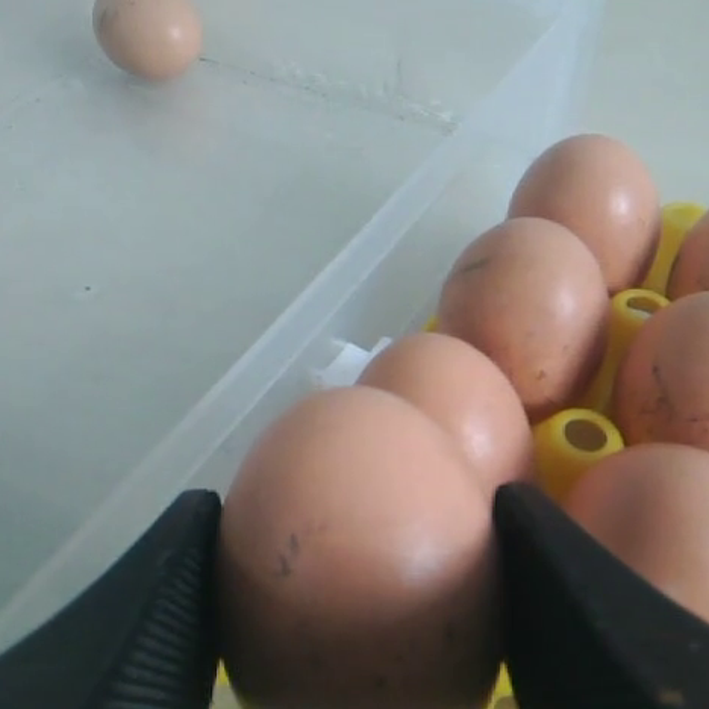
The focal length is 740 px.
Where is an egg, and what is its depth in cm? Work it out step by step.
Pixel: (359, 564)
Edge pixels: (217, 556), (497, 556)
Apparent size = 497 - 217 = 280 px
True size ≈ 3.8 cm
Depth = focal length * true size / apparent size = 740 * 3.8 / 280 = 10.0 cm
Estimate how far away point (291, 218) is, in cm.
29.5
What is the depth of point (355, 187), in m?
0.307
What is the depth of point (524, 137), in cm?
25.1
